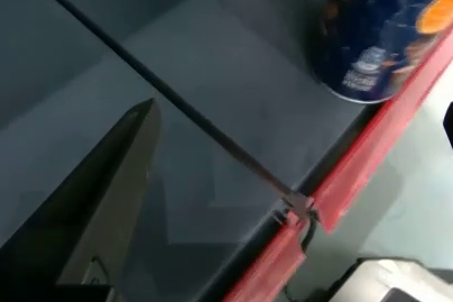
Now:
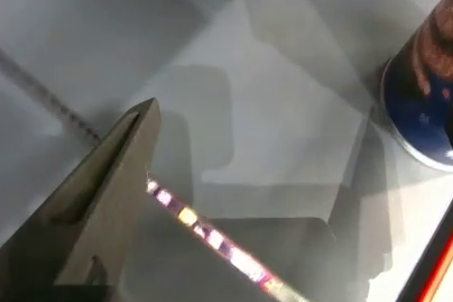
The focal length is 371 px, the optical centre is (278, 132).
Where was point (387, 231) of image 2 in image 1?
[318, 124]
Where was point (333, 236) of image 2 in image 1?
[279, 124]
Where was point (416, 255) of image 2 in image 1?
[337, 140]
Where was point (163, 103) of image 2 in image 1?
[165, 35]
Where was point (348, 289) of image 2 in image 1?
[286, 156]
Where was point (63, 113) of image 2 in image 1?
[95, 36]
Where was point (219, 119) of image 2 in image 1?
[204, 47]
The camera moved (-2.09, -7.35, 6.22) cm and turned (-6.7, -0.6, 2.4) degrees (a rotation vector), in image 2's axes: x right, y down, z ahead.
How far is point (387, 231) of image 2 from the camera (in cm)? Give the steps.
Same point in image 1: (318, 124)
Lens distortion: small
With the camera's turn undone = (318, 124) rotated by (6.7, 0.6, -2.4) degrees = (321, 78)
Disparity in y = 78 - 231 = -153 px
Pixels from centre = 78 - 132 = -54 px
Depth = (focal length * move down - pixels from centre * move ahead) / disparity = (371 * (-7.35) - (-54) * 6.22) / (-153) = (-2726.85 - (-335.88)) / (-153) = -2390.97 / (-153) = 15.6 cm
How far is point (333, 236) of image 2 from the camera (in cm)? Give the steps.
Same point in image 1: (279, 124)
Lens distortion: small
With the camera's turn undone = (279, 124) rotated by (6.7, 0.6, -2.4) degrees = (282, 80)
Disparity in y = 80 - 236 = -156 px
Pixels from centre = 80 - 132 = -52 px
Depth = (focal length * move down - pixels from centre * move ahead) / disparity = (371 * (-7.35) - (-52) * 6.22) / (-156) = (-2726.85 - (-323.44)) / (-156) = -2403.41 / (-156) = 15.4 cm
